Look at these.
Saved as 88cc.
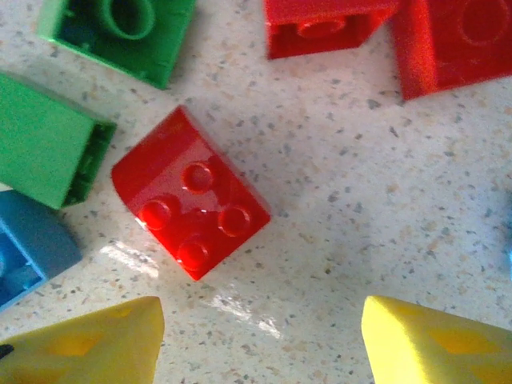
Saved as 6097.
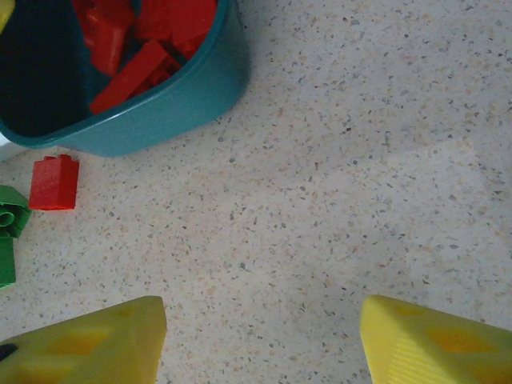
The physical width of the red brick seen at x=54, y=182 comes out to 34 millimetres.
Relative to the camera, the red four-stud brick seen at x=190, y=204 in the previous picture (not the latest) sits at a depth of 91 millimetres.
